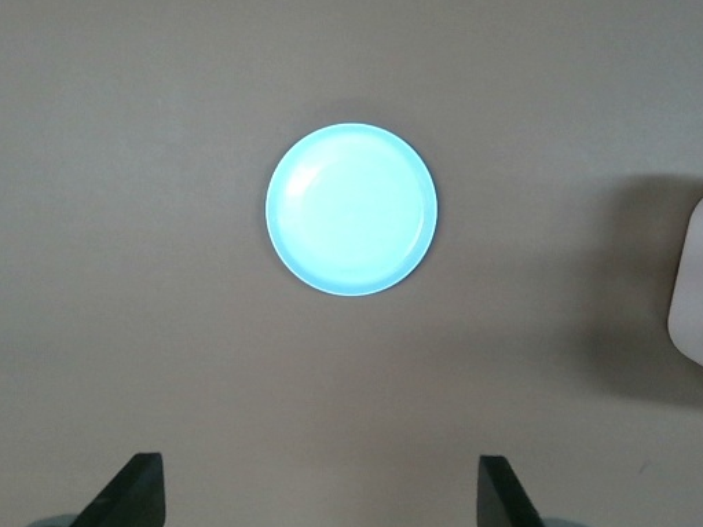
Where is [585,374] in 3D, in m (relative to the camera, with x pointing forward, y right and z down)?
(0.607, 0.270, 0.129)

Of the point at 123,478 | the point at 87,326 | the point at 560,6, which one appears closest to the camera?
the point at 123,478

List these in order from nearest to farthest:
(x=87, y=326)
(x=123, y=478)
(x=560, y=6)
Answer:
(x=123, y=478)
(x=560, y=6)
(x=87, y=326)

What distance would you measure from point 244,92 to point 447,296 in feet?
1.04

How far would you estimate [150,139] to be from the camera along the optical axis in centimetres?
59.4

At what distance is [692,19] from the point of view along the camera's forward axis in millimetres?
566

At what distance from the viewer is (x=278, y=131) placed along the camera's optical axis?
1.933 ft

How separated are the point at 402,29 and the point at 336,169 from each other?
6.45 inches

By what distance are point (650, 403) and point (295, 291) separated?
432mm

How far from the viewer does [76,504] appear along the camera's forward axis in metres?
0.64

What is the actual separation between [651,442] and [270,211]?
20.33 inches

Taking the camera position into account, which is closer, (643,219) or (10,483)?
(643,219)

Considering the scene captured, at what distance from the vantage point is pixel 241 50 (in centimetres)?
58.2

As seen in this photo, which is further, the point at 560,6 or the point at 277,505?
the point at 277,505

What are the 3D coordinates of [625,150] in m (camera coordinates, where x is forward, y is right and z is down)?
(0.581, 0.298, -0.123)

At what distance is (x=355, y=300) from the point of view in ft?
1.99

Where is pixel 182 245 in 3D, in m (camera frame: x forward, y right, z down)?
(0.605, -0.191, -0.020)

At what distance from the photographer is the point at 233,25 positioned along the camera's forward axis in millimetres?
579

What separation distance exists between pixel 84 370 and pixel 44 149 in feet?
0.84

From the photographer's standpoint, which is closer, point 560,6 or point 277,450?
point 560,6

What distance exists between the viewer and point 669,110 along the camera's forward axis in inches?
22.65

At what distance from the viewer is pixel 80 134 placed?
595 mm

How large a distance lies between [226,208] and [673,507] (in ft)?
2.08
